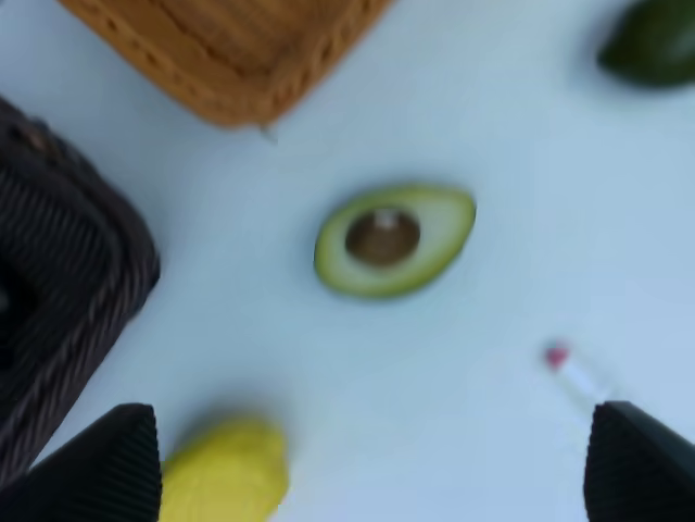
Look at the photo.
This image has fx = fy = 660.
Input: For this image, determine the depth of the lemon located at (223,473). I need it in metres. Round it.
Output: From where the picture was taken, the lemon located at (223,473) is about 0.33 metres away.
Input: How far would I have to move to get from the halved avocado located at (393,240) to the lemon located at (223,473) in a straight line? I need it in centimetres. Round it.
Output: The vector from the halved avocado located at (393,240) to the lemon located at (223,473) has a length of 15 centimetres.
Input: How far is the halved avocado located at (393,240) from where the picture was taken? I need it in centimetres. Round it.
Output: The estimated depth of the halved avocado located at (393,240) from the camera is 34 centimetres.
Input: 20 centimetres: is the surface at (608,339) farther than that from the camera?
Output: yes
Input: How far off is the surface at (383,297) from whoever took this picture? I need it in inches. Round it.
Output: The surface at (383,297) sits 14 inches from the camera.
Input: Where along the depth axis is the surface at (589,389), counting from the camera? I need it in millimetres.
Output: The distance from the camera to the surface at (589,389) is 376 millimetres.
